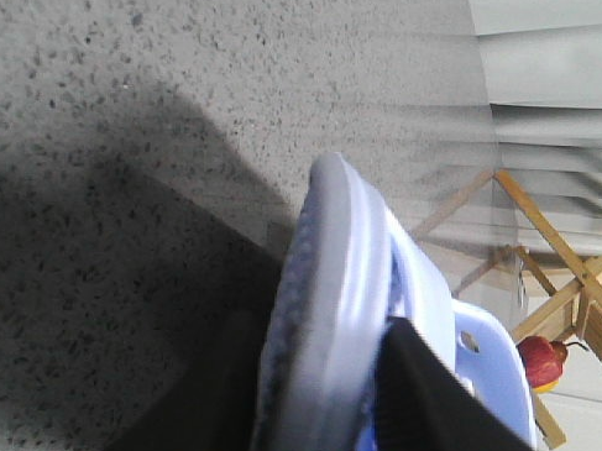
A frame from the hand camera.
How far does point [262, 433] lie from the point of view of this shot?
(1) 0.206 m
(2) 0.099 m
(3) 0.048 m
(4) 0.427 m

(2) 0.099 m

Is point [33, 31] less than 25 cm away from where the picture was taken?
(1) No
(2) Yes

(2) Yes

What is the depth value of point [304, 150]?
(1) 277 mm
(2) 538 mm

(1) 277 mm

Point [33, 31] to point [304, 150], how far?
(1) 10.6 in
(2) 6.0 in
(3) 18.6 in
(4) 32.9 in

(2) 6.0 in

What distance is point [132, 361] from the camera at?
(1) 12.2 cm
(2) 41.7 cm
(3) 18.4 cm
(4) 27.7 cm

(3) 18.4 cm

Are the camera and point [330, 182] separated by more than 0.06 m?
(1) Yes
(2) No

(1) Yes

